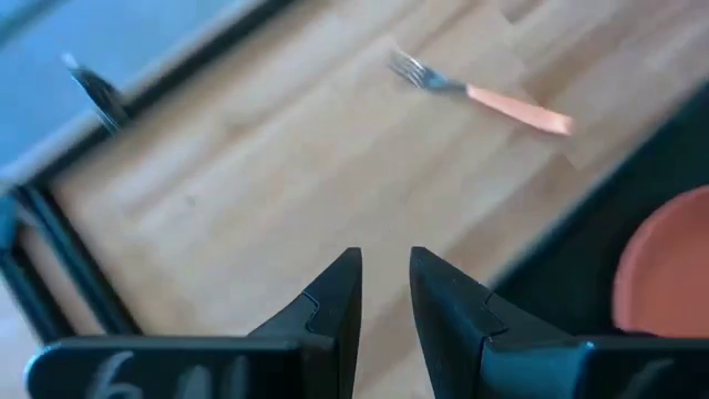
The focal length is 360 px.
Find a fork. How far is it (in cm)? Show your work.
Location: (552, 122)
Opposite edges: (391, 61), (569, 131)
Apparent span = √((569 - 391)² + (131 - 61)²) = 191 px
True span ≈ 20.7 cm
Distance from the camera = focal length · true span / apparent span = 360 · 20.7 / 191 = 39.0 cm
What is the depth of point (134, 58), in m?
0.423
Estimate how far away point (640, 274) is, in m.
0.340
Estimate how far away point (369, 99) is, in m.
0.395
